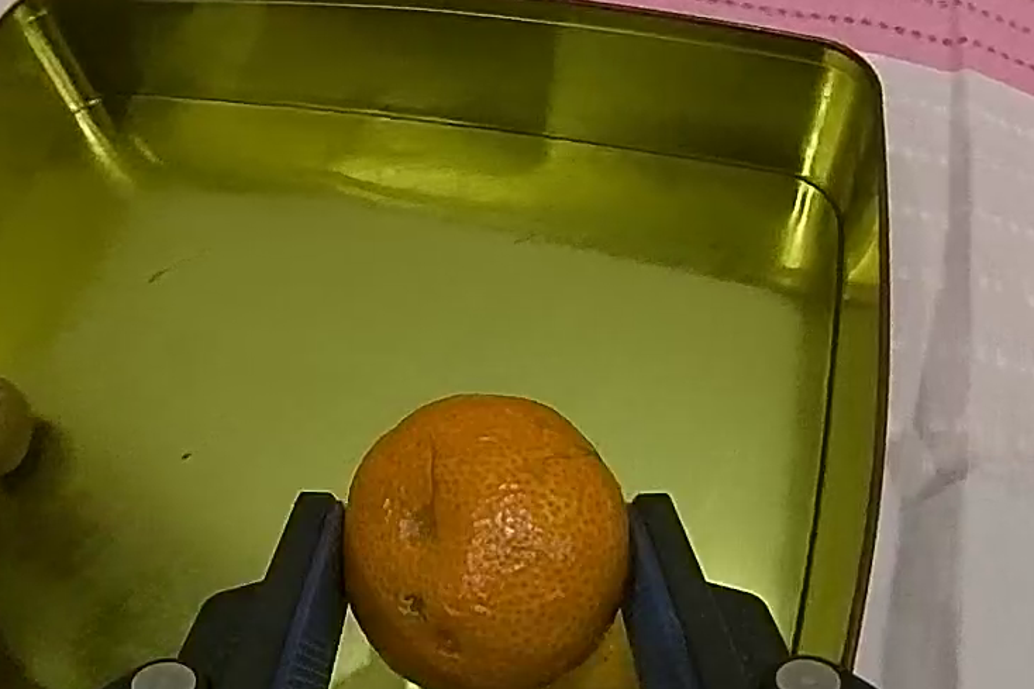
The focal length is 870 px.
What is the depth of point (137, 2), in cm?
22.0
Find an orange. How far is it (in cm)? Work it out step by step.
Pixel: (482, 510)
Edge pixels: (345, 548), (626, 548)
Apparent span = 626 - 345 = 281 px
True span ≈ 3.6 cm
Distance = focal length * true span / apparent span = 870 * 3.6 / 281 = 11.1 cm
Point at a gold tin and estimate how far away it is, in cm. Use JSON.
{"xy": [231, 224], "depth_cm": 22.7}
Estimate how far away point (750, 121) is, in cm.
19.6
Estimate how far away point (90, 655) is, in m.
0.167
